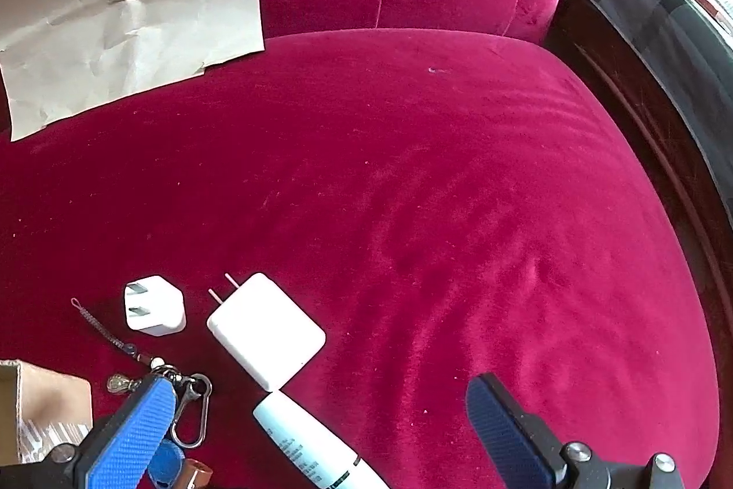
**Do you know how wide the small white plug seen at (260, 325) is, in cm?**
5.2

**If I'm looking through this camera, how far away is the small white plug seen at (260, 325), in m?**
0.176

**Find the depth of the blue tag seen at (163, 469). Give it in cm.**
16.7

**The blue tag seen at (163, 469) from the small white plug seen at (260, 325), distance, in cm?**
10.5

